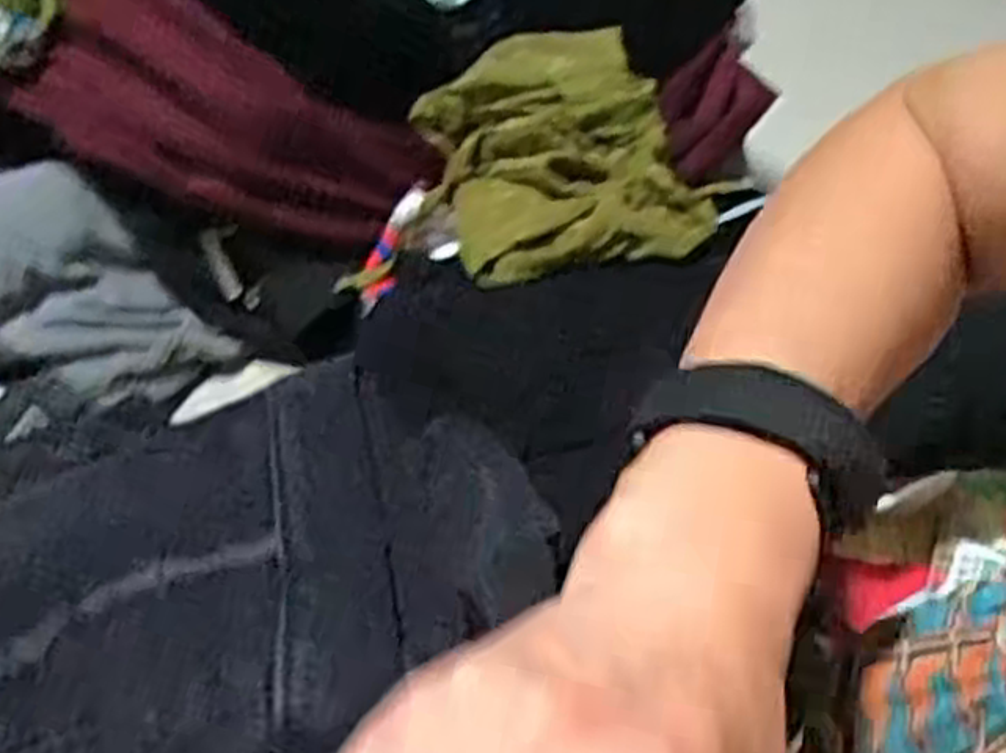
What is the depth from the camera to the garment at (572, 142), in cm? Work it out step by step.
Edge pixels: (452, 229), (734, 186)
Physical size parallel to the image plane: about 20.7 cm
Size in pixels = sqrt((734 - 452)^2 + (229 - 186)^2) = 285 px
Focal length: about 1140 px
Depth = focal length * physical size / size in pixels = 1140 * 20.7 / 285 = 82.8 cm
